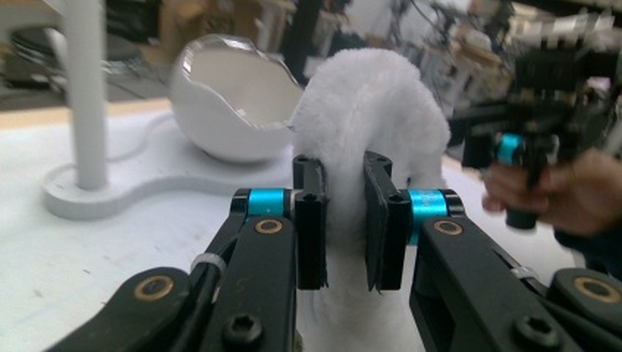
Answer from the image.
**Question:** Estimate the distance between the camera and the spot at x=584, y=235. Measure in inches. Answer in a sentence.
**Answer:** I'd estimate 11.2 inches.

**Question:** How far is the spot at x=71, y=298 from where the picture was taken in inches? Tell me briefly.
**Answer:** About 6.9 inches from the camera.

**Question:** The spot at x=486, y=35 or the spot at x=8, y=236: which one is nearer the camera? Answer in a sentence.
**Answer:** Pretty sure it's the spot at x=8, y=236.

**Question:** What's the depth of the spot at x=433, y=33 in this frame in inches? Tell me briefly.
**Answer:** 135.0 inches or so.

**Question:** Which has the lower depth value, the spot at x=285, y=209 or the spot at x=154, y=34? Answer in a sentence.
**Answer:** The spot at x=285, y=209 is nearer the lens.

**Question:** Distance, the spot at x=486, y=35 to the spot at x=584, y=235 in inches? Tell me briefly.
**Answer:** ~134.9 inches

